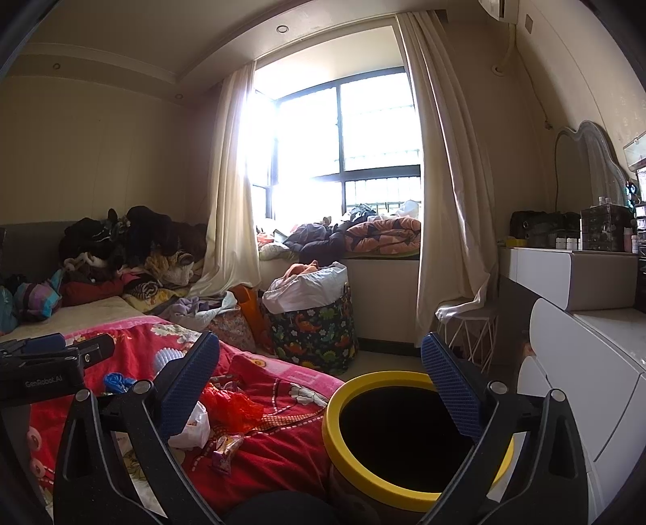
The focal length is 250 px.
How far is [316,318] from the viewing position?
4.183 ft

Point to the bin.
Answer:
(403, 496)

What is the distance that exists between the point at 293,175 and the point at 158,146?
1.65 meters

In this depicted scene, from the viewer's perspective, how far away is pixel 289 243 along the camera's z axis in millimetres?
1941

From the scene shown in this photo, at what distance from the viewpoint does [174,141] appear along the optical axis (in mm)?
2275

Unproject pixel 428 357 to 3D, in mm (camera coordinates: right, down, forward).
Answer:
(52, 44, 106)

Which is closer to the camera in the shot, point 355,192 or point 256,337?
point 256,337

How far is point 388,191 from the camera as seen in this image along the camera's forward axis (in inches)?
85.01

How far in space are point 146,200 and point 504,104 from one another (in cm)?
322.8

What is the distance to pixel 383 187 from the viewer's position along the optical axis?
7.151 feet

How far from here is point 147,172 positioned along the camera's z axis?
205.2 cm

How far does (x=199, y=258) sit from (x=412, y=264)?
1.60 m

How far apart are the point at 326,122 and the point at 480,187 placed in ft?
6.35

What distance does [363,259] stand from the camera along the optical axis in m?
1.59

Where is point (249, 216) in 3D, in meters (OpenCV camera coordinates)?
(-0.572, -0.393, 1.901)

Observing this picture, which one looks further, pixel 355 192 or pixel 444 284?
pixel 355 192

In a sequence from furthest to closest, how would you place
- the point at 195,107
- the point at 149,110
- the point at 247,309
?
the point at 195,107, the point at 149,110, the point at 247,309

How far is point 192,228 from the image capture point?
2.01m
